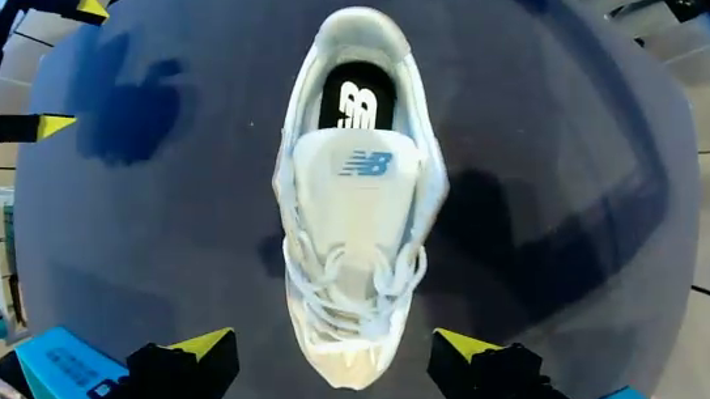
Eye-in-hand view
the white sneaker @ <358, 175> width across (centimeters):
9.1
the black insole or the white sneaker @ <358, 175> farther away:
black insole
